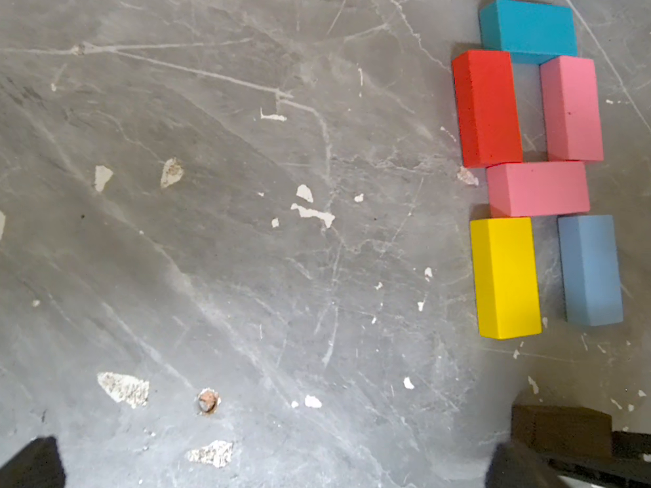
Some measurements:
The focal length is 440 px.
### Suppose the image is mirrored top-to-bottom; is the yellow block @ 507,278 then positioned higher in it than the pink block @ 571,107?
yes

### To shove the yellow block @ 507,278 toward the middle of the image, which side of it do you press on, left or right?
right

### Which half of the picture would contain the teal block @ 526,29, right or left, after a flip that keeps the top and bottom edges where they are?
left

